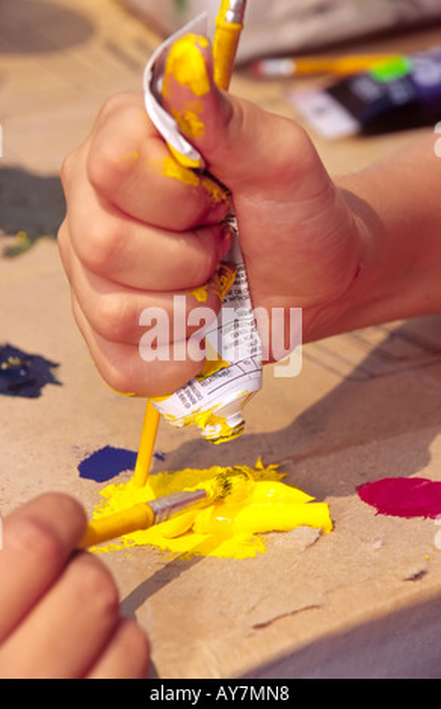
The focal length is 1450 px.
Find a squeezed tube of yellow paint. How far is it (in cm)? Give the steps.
Location: (234, 317)
Endpoints: (174, 36), (231, 438)
Size in the image = √((231 − 174)² + (438 − 36)²) = 406 px
Real size ≈ 10.3 cm
Depth = focal length × real size / size in the image = 1450 × 10.3 / 406 = 36.8 cm
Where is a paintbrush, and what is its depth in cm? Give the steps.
Location: (168, 507)
Endpoints: (79, 545), (251, 478)
Size in the image = √((251 − 79)² + (545 − 478)²) = 185 px
Real size ≈ 4.6 cm
Depth = focal length × real size / size in the image = 1450 × 4.6 / 185 = 36.1 cm
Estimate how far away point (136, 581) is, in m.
0.356
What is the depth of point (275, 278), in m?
0.380
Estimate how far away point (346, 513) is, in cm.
38.1
